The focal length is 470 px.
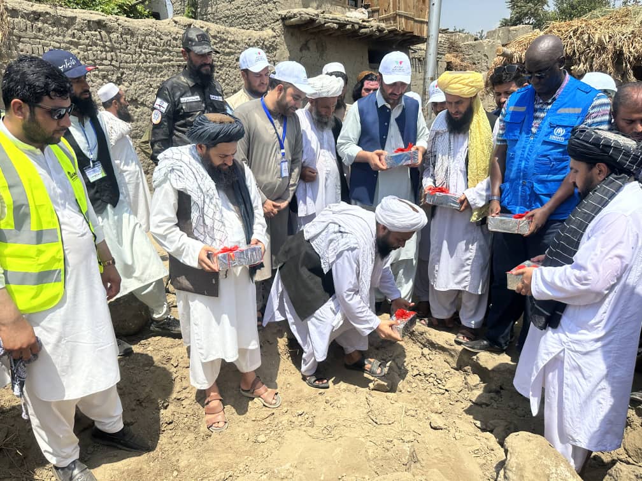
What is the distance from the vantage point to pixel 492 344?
376 centimetres

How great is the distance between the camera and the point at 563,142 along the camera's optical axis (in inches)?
119

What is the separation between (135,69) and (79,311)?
19.4 ft

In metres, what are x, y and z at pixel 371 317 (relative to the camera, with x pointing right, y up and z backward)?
(0.35, -0.53, -3.21)

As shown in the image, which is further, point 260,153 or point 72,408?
point 260,153

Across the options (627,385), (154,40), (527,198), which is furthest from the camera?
(154,40)

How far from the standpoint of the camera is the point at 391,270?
14.0 feet

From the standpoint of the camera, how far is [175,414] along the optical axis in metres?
3.15

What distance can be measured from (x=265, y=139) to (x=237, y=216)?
0.96m

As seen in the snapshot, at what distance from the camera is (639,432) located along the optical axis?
262 cm

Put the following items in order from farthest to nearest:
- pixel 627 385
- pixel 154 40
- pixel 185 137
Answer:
pixel 154 40 → pixel 185 137 → pixel 627 385

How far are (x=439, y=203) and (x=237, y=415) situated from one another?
2.19 metres

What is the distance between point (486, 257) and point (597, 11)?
8325 millimetres

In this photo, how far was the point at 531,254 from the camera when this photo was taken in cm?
334

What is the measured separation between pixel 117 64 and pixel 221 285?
5.56m

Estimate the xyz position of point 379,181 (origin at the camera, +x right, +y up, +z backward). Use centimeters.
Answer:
(51, 52, -410)

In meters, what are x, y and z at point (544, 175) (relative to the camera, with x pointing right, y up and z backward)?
(1.48, 0.43, -3.11)

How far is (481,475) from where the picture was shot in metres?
2.57

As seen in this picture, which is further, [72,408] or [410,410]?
[410,410]

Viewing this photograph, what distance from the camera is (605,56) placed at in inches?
247

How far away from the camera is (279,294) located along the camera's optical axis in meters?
3.63

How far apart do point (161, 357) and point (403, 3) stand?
10034 mm
